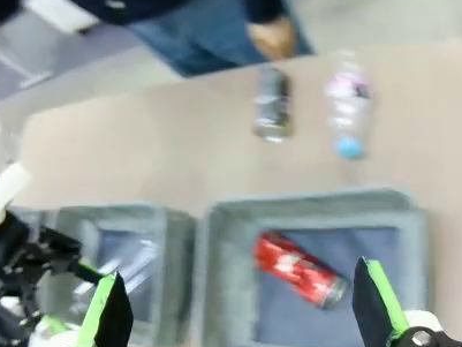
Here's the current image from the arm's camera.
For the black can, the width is 5.3 cm.
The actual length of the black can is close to 11.9 cm.
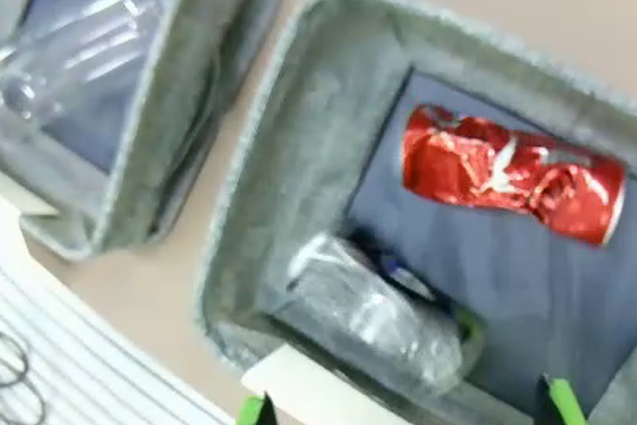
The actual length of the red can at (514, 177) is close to 11.8 cm.
